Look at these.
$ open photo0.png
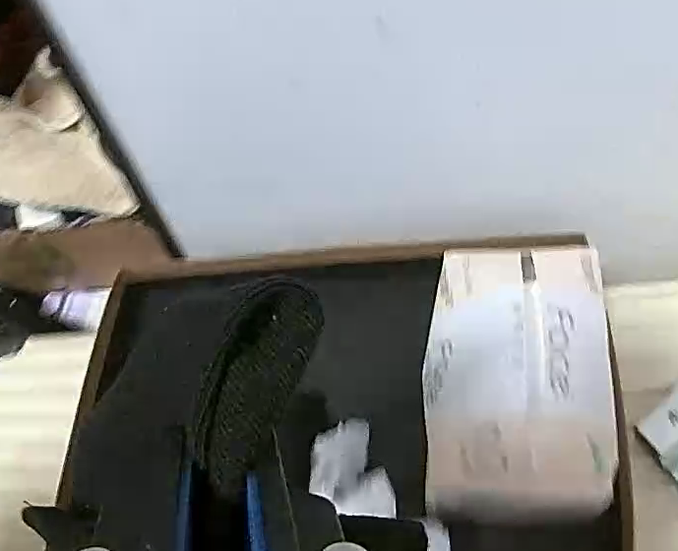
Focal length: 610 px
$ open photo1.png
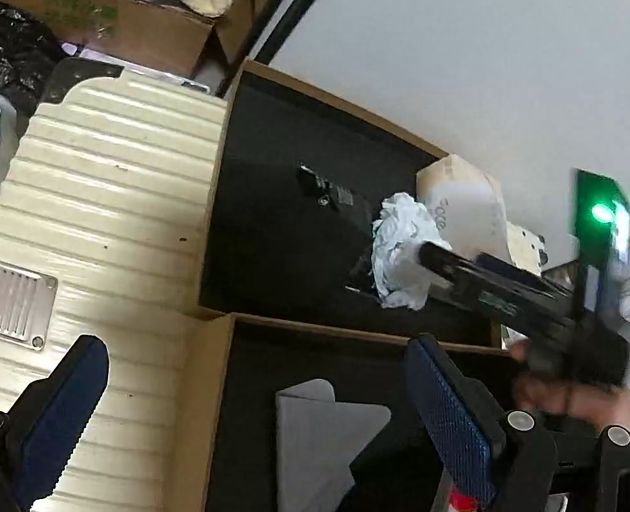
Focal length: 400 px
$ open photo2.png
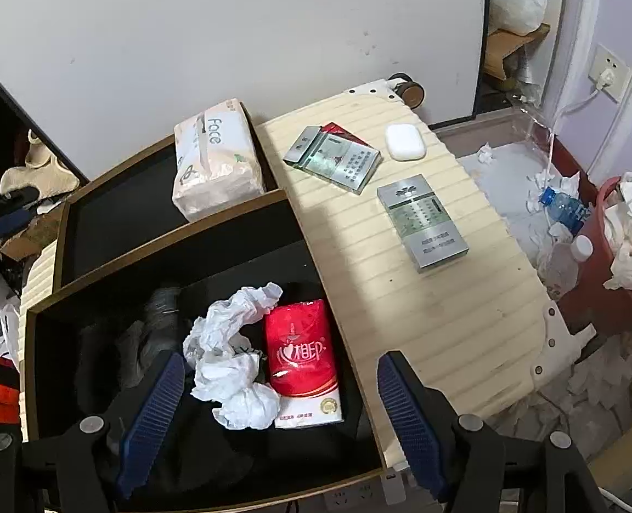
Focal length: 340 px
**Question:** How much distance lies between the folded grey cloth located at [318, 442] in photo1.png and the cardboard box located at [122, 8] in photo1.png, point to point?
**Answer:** ~18.6 inches

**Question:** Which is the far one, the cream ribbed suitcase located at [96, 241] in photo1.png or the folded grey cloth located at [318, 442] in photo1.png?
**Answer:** That's the folded grey cloth.

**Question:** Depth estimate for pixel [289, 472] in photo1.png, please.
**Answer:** Roughly 9.8 inches from the viewpoint.

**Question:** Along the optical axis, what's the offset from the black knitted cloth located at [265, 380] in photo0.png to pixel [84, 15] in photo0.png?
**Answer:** Pixel [84, 15] in photo0.png sits 3.7 inches further back.

